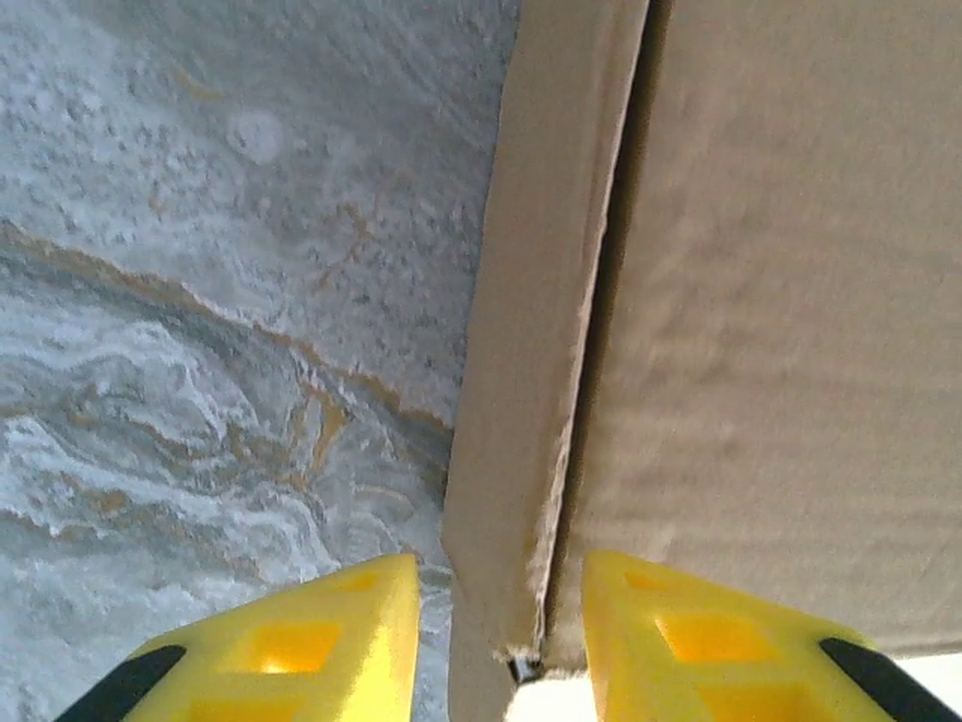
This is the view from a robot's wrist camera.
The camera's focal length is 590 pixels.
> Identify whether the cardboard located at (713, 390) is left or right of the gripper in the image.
right
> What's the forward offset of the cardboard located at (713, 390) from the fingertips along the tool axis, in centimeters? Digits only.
3.1
